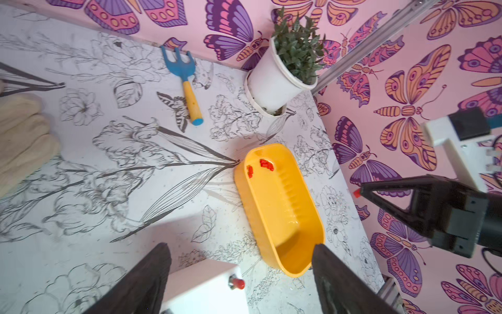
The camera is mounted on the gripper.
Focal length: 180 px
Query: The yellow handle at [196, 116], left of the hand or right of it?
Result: left
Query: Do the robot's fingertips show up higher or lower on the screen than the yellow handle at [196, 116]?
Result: lower
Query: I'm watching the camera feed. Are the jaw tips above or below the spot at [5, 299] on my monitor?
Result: above
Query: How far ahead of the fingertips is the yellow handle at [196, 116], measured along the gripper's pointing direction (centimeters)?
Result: about 30.8 cm
